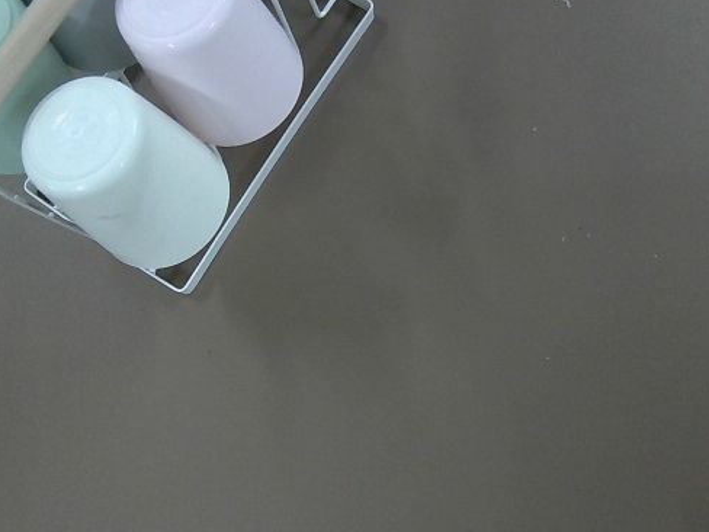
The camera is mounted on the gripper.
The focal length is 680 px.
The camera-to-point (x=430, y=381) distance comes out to 412 millimetres.
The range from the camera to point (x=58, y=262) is 437 millimetres.
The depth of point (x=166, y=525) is 407 millimetres.
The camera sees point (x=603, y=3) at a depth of 444 millimetres.
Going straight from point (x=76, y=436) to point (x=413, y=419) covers 208 millimetres.
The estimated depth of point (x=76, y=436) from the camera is 419 millimetres.
